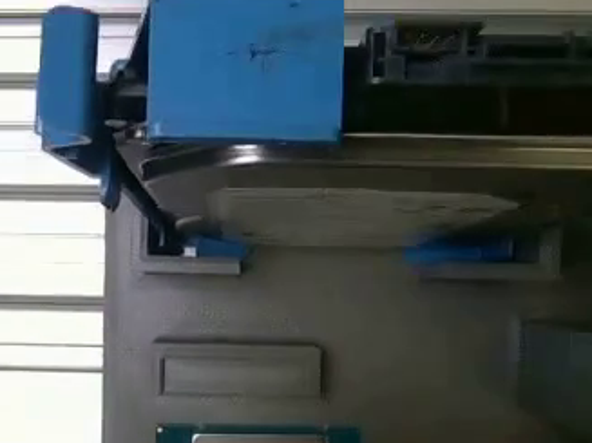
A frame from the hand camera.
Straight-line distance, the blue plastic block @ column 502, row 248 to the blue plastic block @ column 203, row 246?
Approx. 93 mm.

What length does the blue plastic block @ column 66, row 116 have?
Approx. 18 mm.

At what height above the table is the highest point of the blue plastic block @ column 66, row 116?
Approx. 163 mm.

